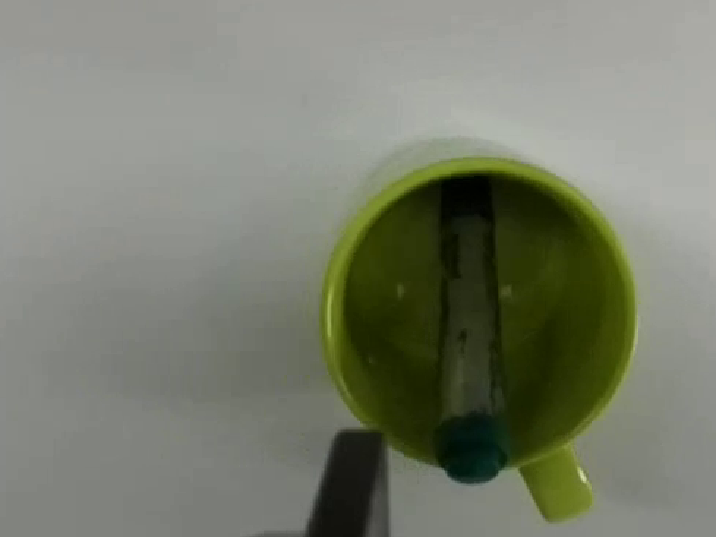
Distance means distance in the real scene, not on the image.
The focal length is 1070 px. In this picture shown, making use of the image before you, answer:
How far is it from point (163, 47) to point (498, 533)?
0.683 feet

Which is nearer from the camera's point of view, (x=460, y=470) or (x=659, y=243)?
(x=460, y=470)

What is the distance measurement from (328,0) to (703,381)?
7.39 inches

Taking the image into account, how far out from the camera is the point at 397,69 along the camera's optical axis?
0.364 m

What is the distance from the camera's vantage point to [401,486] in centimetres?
39.2

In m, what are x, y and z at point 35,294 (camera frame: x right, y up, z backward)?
(-0.108, -0.010, -0.381)

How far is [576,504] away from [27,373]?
0.196m

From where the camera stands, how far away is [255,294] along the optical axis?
1.245ft

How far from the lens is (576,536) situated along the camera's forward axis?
395 mm

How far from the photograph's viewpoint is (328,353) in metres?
0.287

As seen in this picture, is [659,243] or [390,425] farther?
[659,243]

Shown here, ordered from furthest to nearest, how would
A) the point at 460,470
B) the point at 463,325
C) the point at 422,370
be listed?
the point at 422,370
the point at 463,325
the point at 460,470

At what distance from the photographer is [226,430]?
0.389 m

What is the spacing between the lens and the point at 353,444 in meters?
0.147

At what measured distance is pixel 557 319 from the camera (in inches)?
13.95

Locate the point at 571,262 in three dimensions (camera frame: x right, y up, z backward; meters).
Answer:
(0.071, 0.002, -0.352)

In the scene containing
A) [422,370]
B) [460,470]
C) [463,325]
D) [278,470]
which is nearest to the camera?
[460,470]

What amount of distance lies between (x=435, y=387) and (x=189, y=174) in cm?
10.9

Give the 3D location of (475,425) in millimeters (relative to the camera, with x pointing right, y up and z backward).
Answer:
(31, -41, -276)

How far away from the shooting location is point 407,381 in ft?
1.129

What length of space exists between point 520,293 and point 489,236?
0.051 metres

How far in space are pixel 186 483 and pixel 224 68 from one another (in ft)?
0.483
